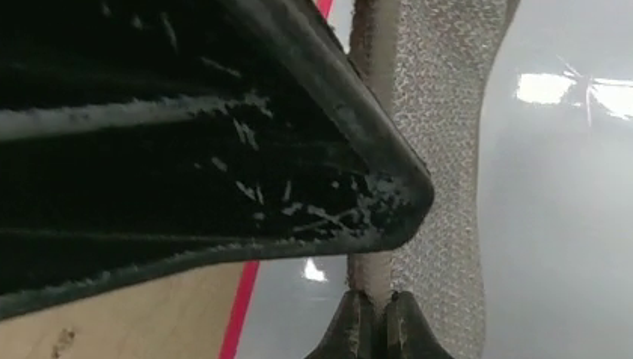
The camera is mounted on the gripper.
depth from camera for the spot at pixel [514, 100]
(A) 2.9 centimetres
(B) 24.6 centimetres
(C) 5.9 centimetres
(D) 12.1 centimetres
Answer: B
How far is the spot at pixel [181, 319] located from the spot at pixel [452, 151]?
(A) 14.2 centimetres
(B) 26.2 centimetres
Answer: A
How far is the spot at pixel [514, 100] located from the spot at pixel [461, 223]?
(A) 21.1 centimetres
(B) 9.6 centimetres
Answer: B
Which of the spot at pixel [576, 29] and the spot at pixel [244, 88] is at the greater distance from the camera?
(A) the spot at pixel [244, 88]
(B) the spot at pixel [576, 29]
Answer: B
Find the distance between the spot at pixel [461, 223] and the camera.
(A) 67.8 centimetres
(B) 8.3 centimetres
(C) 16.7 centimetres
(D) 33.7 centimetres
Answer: C
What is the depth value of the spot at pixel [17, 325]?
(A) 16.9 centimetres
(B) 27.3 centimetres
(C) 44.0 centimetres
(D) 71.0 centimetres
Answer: B
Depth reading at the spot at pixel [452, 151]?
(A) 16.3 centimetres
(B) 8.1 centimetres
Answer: A
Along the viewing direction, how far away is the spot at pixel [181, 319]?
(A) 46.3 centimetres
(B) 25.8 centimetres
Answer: B
